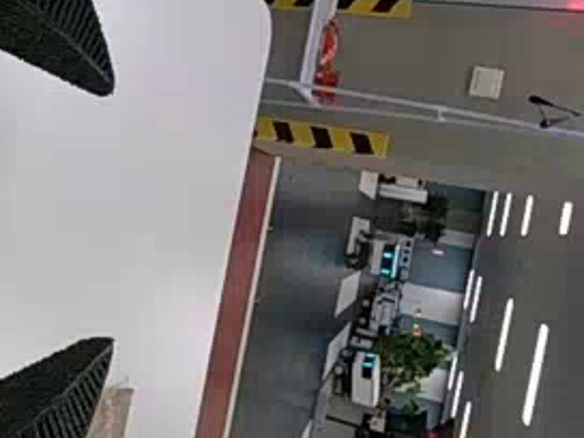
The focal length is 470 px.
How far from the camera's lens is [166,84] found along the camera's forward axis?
1.299 feet

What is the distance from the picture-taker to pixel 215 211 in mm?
533

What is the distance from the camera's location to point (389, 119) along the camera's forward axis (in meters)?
2.02

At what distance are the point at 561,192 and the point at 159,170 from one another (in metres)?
2.25

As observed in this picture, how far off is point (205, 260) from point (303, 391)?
5223mm

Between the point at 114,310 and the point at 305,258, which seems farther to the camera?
the point at 305,258

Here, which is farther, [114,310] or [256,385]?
[256,385]

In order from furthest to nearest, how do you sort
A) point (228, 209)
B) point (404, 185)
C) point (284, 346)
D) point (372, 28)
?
1. point (404, 185)
2. point (284, 346)
3. point (372, 28)
4. point (228, 209)

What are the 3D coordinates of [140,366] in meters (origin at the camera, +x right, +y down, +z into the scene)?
(-0.143, 0.139, 0.441)

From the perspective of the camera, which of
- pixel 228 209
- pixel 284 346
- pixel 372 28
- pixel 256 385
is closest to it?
pixel 228 209

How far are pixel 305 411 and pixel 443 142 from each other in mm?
4677

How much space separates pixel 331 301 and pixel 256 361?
2.61 meters

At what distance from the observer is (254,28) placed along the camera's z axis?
0.54m

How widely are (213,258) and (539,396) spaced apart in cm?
609.1

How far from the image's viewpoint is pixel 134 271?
40.4 cm

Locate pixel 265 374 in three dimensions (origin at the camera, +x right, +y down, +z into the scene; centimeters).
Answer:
(-22.0, 128.6, 385.1)

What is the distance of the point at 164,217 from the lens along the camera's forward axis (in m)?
0.43

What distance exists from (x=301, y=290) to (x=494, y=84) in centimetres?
297.9

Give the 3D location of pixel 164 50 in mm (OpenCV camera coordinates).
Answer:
(-106, -140, 385)

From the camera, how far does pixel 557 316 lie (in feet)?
17.61

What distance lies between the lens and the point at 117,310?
39.0cm

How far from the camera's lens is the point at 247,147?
1.900 ft

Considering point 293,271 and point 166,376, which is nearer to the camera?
point 166,376
